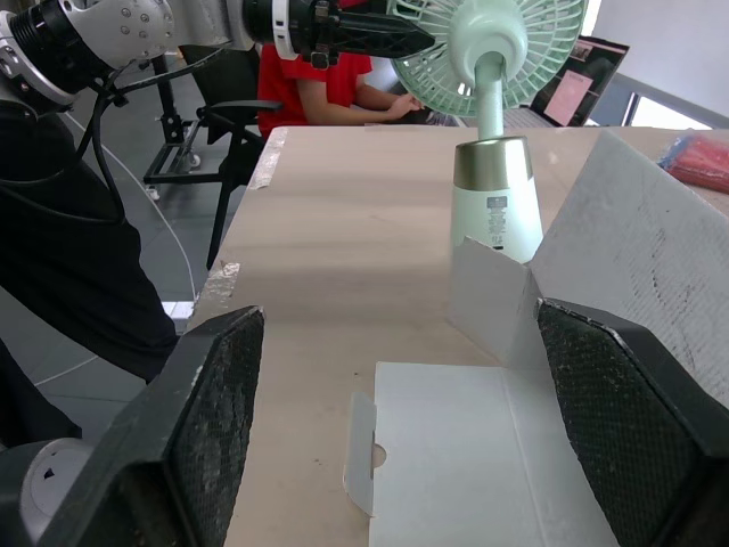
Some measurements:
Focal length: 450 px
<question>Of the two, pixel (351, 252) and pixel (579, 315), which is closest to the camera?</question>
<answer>pixel (579, 315)</answer>
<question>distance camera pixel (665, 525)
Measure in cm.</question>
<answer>6.3</answer>
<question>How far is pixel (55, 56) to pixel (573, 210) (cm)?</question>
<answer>33.8</answer>
